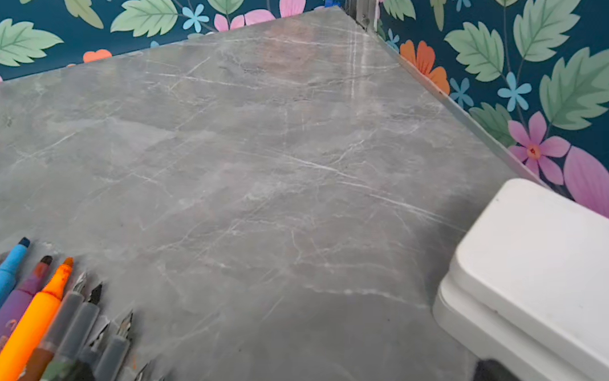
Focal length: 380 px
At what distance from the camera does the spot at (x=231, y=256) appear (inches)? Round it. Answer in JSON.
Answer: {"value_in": 9}
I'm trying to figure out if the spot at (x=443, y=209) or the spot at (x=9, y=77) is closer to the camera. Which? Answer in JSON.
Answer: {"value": "spot at (x=443, y=209)"}
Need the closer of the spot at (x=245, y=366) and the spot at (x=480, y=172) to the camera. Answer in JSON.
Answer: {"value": "spot at (x=245, y=366)"}
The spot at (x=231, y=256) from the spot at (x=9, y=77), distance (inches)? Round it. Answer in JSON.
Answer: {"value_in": 15}
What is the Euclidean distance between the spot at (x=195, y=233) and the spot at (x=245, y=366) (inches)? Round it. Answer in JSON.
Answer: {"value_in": 3}
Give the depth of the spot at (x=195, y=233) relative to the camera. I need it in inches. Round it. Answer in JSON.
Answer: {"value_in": 10}
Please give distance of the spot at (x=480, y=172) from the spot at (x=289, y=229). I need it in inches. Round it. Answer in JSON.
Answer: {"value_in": 6}
